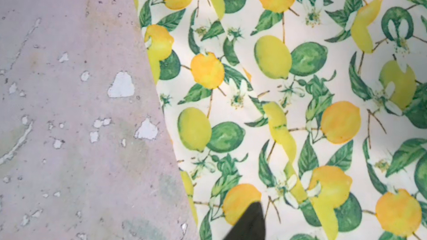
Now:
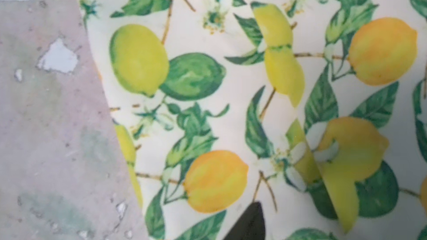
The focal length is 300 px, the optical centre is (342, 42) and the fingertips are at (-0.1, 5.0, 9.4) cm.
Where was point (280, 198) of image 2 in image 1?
[282, 214]
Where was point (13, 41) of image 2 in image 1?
[120, 122]
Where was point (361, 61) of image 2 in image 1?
[329, 129]
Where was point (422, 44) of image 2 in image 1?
[363, 115]
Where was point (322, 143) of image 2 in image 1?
[310, 184]
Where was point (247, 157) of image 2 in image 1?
[260, 187]
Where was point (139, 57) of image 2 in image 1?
[194, 127]
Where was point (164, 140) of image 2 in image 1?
[209, 179]
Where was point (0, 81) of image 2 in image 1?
[113, 147]
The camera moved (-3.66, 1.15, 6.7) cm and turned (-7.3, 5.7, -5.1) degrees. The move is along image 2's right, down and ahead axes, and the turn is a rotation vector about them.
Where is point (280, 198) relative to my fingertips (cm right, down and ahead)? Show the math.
Match in image 1: (282, 214)
Lens distortion: small
With the camera's turn undone = (282, 214) rotated by (7.3, -5.7, 5.1) degrees = (242, 163)
Shift in x = 242 − 280 = -38 px
Pixels from centre = 242 − 342 = -100 px
Depth = (focal length × move right − pixels from centre × move ahead) ÷ shift = (300 × (-3.66) − (-100) × 6.7) ÷ (-38) = (-1098 − (-670)) ÷ (-38) = -428 ÷ (-38) = 11.3 cm
Right of the camera ≈ -2.4 cm
Down from the camera ≈ 5.5 cm
Offset = (right, down, depth) − fingertips = (-2.4, 5.5, 11.3) − (-0.1, 5.0, 9.4) = (-2.3, 0.5, 1.9) cm
Between the fingers? maybe
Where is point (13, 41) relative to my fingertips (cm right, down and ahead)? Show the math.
Match in image 1: (120, 122)
Lens distortion: small
With the camera's turn undone = (120, 122) rotated by (7.3, -5.7, 5.1) degrees = (71, 65)
Shift in x = 71 − 13 = 58 px
Pixels from centre = 71 − 342 = -271 px
Depth = (focal length × move right − pixels from centre × move ahead) ÷ shift = (300 × (-3.66) − (-271) × 6.7) ÷ 58 = (-1098 − (-1815.7)) ÷ 58 = 717.7 ÷ 58 = 12.4 cm
Right of the camera = (x − centre x) × depth ÷ focal length = (13 − 342) × 12.4 ÷ 300 = -13.6 cm
Down from the camera = (y − centre y) × depth ÷ focal length = (41 − 42) × 12.4 ÷ 300 = 0.0 cm
Offset = (right, down, depth) − fingertips = (-13.6, 0.0, 12.4) − (-0.1, 5.0, 9.4) = (-13.5, -5.0, 3.0) cm
Between the fingers? no
